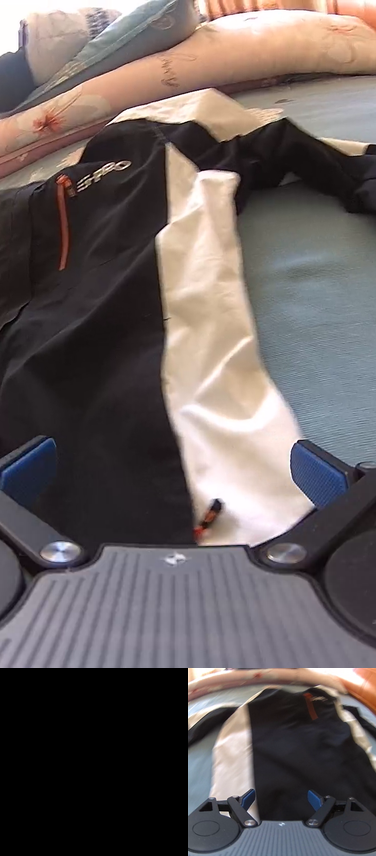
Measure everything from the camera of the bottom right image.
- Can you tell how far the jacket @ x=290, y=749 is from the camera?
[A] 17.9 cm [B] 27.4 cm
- B
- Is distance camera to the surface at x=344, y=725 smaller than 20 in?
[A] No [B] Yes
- B
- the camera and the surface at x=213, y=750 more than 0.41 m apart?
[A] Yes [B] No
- B
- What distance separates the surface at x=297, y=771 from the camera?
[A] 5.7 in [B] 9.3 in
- B
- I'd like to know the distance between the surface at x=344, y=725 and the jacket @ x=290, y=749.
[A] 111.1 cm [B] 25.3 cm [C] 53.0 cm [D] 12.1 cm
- B
